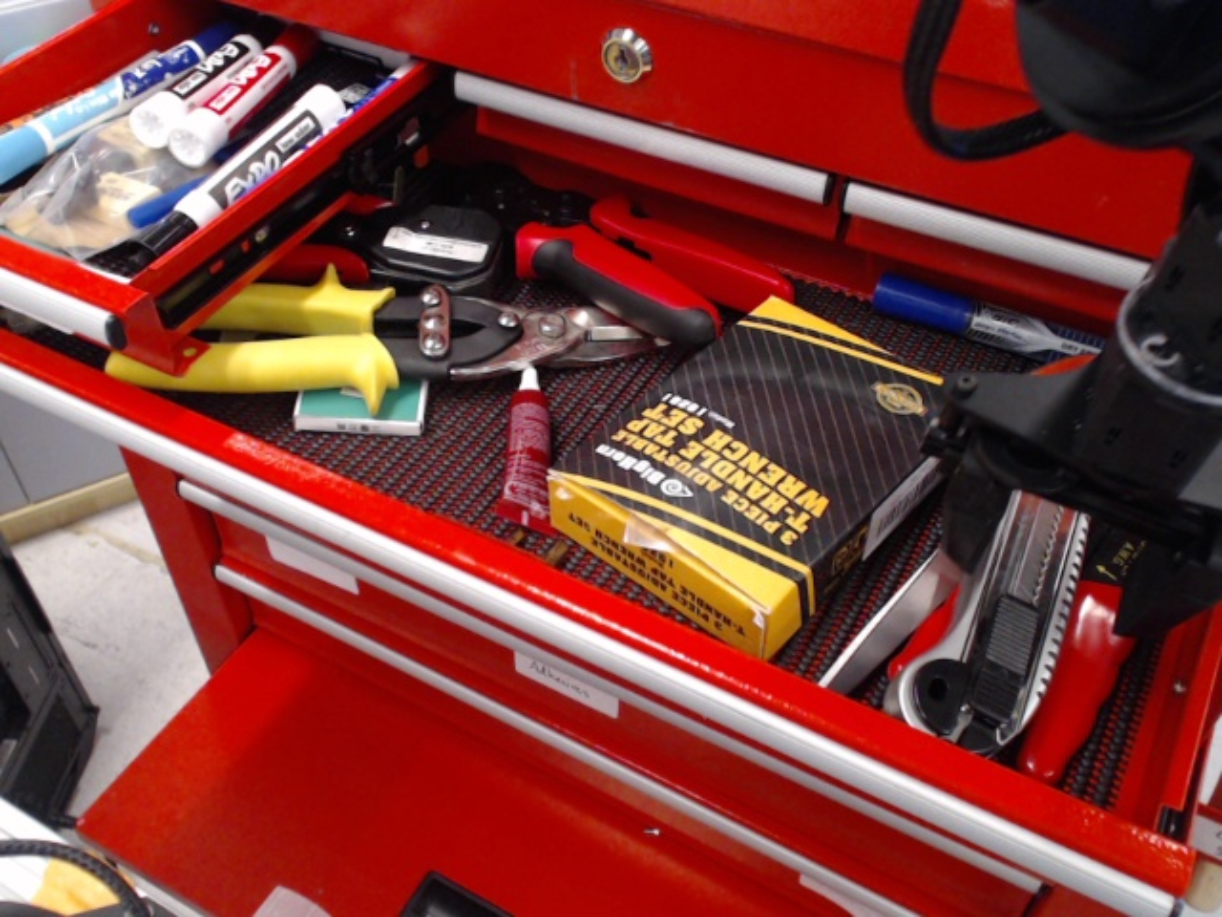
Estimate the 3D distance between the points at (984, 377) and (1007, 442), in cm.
1.9
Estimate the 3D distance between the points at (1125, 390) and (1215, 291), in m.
0.036
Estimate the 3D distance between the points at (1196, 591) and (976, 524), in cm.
6.0
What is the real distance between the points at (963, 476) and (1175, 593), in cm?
6.7
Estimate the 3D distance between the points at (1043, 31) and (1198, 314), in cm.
11.1
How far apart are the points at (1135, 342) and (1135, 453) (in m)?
0.036
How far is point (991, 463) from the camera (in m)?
0.324
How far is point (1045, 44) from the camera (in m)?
0.174
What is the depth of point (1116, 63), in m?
0.154
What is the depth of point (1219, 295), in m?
0.250
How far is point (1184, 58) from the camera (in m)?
0.158
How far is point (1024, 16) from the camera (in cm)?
17.3
